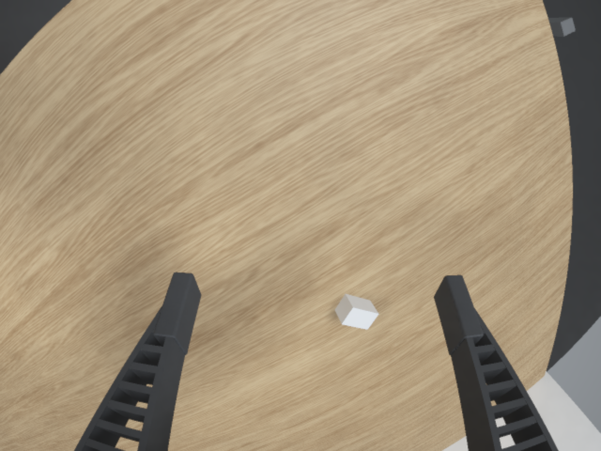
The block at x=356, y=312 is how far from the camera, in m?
Around 0.254m.
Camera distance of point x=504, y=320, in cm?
I'd say 36.6cm.
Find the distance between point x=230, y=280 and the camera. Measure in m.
The depth is 0.238m.
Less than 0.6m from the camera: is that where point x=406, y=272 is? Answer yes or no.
yes
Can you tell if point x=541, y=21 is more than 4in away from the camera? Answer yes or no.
yes
